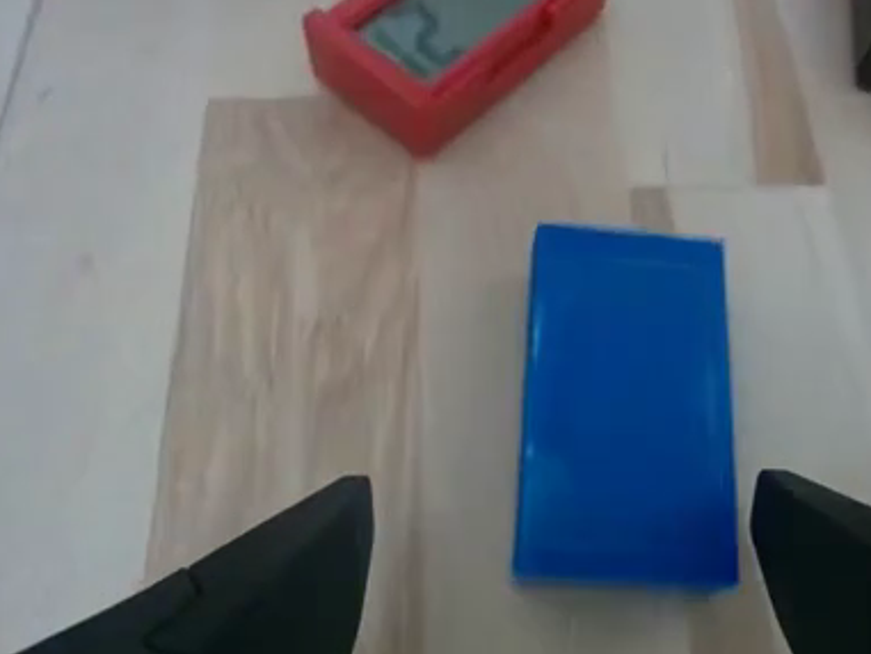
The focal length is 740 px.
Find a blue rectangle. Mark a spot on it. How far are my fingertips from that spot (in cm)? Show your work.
Where the fingertips would meet: pixel (574, 508), depth ≈ 11.0 cm
Blue rectangle: pixel (625, 511), depth ≈ 11.9 cm
Forward = object depth - fingertip depth = 11.9 - 11.0 = 0.9 cm
Right of the fingertips ≈ 0.9 cm
Down from the fingertips ≈ 0.2 cm
Total distance = sqrt(forward^2 + right^2 + down^2) = sqrt(0.9^2 + 0.9^2 + 0.2^2) = 1.3 cm
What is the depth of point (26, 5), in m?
0.179
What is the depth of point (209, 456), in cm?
13.6
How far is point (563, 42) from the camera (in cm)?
17.7
